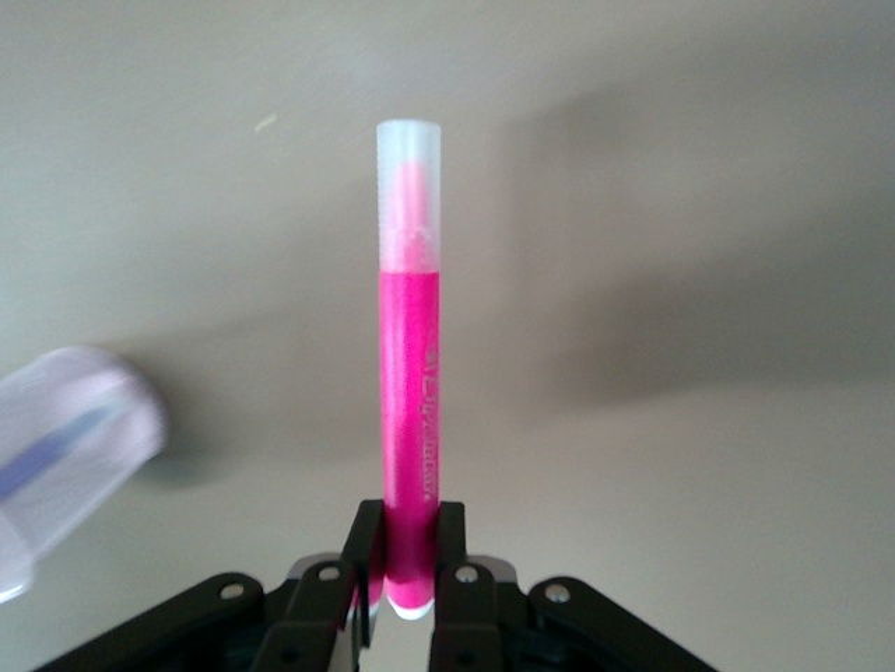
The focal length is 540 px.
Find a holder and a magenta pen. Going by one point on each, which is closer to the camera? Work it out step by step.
Holder: at (65, 455), depth ≈ 25.2 cm
Magenta pen: at (410, 364), depth ≈ 13.5 cm
Compare the depths: 13.5 < 25.2
Closer to the camera: magenta pen
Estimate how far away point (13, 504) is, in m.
0.229
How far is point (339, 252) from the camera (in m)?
0.240
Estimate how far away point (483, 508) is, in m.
0.292
